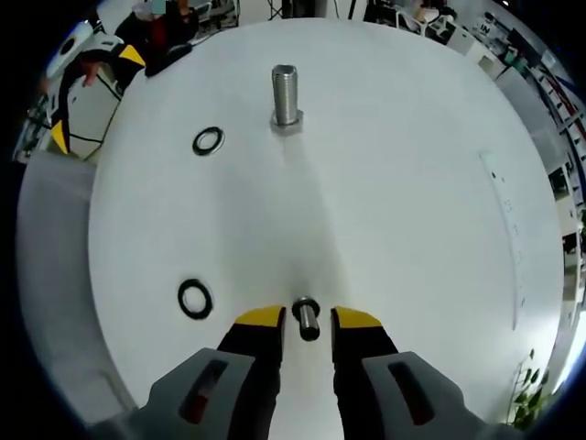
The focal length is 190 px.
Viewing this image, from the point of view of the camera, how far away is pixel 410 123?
181mm

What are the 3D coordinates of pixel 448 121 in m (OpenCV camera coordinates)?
(0.214, -0.149, 0.190)

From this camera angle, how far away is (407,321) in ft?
0.443

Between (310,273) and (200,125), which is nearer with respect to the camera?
(310,273)

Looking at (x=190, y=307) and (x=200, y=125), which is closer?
(x=190, y=307)

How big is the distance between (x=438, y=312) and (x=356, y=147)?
0.177m

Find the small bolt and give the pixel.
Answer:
[307, 317]

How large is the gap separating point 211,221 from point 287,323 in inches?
4.01

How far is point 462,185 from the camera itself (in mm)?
166

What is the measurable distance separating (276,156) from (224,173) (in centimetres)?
4.9

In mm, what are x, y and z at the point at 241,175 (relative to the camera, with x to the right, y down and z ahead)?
(-51, -43, 160)

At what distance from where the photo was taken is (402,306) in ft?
0.453

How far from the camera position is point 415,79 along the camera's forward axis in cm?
20.9

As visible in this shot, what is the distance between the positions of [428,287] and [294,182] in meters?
0.153

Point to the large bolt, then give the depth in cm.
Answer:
(286,92), 12.4 cm

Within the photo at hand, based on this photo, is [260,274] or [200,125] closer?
[260,274]

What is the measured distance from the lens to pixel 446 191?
163 mm

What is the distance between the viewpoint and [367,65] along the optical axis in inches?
8.19

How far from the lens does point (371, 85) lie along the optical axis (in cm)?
19.5
